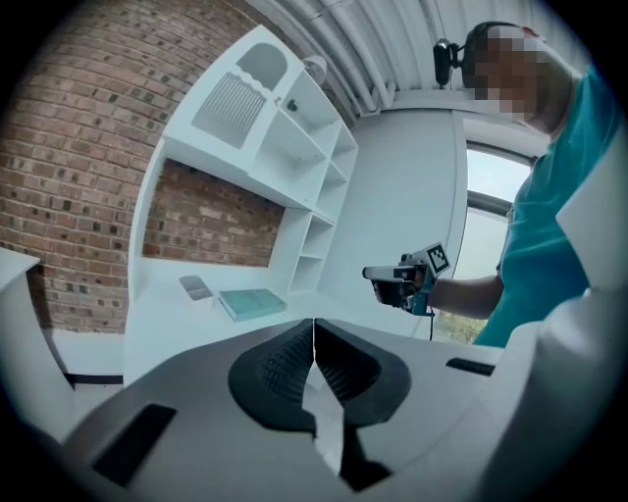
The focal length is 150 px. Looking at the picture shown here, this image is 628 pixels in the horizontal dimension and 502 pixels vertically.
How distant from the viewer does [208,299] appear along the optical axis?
0.434 meters

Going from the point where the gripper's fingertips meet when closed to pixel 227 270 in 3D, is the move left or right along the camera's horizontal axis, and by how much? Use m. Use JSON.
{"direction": "left", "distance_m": 0.467}

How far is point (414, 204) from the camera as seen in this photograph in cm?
101.2

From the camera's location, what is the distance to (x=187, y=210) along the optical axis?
0.568 metres

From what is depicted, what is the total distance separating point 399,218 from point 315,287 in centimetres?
85.7

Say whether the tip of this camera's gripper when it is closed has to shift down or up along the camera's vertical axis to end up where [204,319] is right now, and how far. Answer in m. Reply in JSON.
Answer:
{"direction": "down", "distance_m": 0.173}

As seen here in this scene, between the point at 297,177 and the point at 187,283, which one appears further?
the point at 297,177

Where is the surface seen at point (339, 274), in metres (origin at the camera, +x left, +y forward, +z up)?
(-0.237, 1.307, -0.213)

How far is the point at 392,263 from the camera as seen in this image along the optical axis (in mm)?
1074

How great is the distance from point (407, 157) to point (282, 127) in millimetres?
1129

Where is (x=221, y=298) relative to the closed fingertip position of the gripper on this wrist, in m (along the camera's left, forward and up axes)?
(0.369, 0.409, -0.138)

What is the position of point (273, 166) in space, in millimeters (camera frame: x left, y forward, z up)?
(226, 772, 486)

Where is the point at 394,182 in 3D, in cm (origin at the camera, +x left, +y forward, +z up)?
(-70.6, 111.4, 58.1)

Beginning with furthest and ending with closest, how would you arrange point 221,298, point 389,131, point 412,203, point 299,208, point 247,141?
point 389,131
point 412,203
point 299,208
point 221,298
point 247,141

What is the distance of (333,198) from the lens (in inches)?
40.87

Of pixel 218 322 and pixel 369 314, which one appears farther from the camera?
pixel 369 314

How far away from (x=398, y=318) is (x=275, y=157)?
1.395 meters

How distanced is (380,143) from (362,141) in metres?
0.202

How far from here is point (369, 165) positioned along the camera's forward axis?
49.55 inches

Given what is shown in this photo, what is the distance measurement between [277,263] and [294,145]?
27.22 inches

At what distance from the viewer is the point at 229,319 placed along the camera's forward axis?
0.452 m

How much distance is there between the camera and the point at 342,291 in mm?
1266

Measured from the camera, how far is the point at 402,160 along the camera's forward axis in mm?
1082

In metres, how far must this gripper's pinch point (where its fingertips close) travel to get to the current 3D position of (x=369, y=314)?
1.211

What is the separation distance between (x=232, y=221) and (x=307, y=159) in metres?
0.578

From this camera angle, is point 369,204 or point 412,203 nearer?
point 412,203

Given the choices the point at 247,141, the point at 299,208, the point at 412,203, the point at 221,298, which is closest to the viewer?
the point at 247,141
